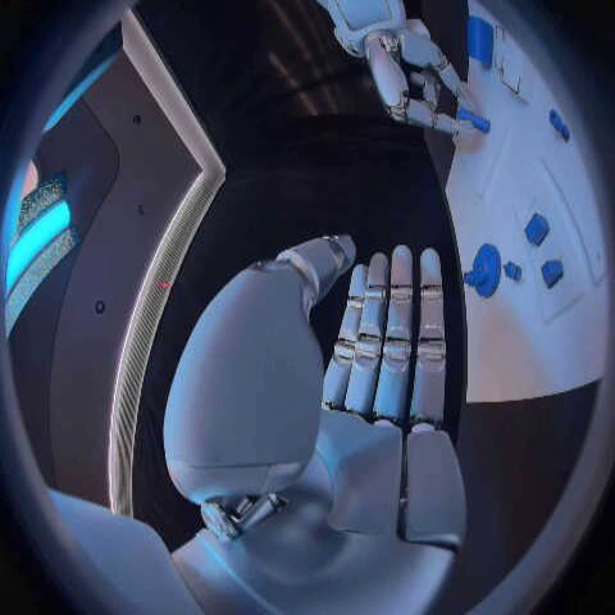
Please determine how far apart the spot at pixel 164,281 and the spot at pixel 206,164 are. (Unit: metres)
1.03 meters
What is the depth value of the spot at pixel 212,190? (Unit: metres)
1.45 meters
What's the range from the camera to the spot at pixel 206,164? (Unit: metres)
1.37 meters
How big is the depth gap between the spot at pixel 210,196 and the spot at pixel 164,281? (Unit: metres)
0.23 meters
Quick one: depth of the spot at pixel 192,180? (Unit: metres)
1.33 meters
